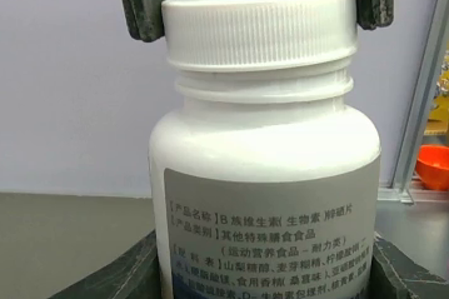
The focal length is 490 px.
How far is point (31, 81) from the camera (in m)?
0.78
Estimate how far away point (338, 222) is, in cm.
9.3
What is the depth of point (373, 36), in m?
0.77
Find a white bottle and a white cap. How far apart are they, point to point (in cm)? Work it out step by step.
White bottle: pixel (265, 164), depth ≈ 8.7 cm
White cap: pixel (272, 26), depth ≈ 8.3 cm
Offset in the image plane ≈ 2.3 cm
Depth offset = 8.7 - 8.3 = 0.4 cm
Total distance = √(offset in the image plane² + depth offset²) = √(2.3² + 0.4²) = 2.3 cm
